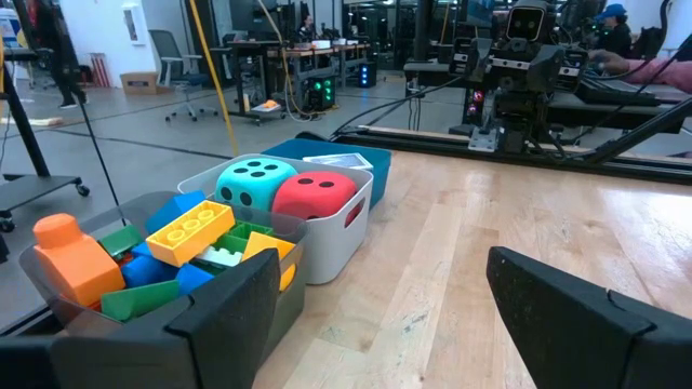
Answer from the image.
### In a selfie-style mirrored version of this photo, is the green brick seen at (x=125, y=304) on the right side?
yes

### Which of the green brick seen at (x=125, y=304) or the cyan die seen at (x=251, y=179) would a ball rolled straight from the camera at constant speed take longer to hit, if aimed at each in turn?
the cyan die

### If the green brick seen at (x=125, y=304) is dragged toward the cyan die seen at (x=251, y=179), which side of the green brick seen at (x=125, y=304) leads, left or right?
right

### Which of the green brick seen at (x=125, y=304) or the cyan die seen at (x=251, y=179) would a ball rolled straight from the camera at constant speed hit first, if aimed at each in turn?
the green brick

